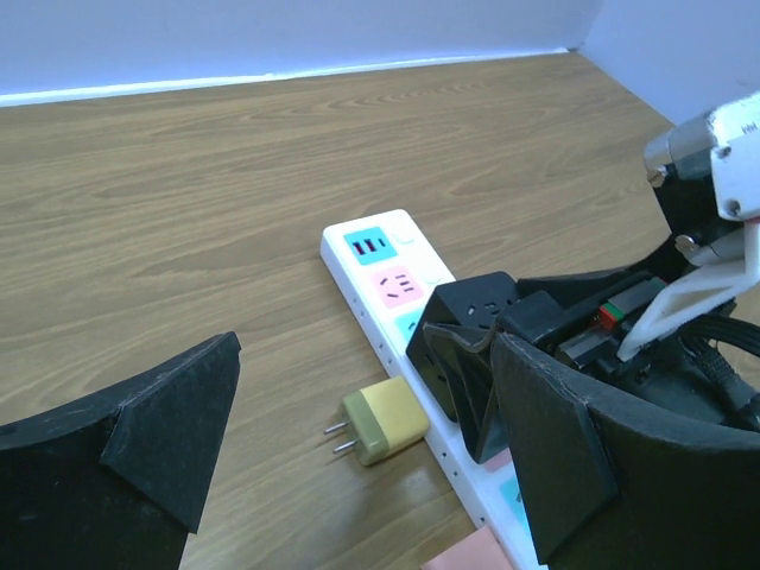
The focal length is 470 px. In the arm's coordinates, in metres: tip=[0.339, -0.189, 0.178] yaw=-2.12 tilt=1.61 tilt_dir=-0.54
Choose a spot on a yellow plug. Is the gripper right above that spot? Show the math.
Yellow plug: at (382, 423)
Going straight down, the gripper lands at: (323, 500)
Error right in the picture ≈ 0.031 m
Error up in the picture ≈ 0.040 m
Picture right, in the arm's axes = (cos(yaw), sin(yaw)) = (cos(-2.12), sin(-2.12)) = (-0.522, -0.853)
Picture up, in the arm's axes = (-sin(yaw), cos(yaw)) = (0.853, -0.522)
Move = error right × picture right + error up × picture up = 0.031 × (-0.522, -0.853) + 0.040 × (0.853, -0.522) = (0.018, -0.047) m
New position = tip + move = (0.339, -0.189) + (0.018, -0.047) = (0.357, -0.236) m
Distance to move = √(0.018² + (-0.047)²) = 0.050 m
Lined up (within 0.02 m)? 0.050 ≥ 0.02, so no
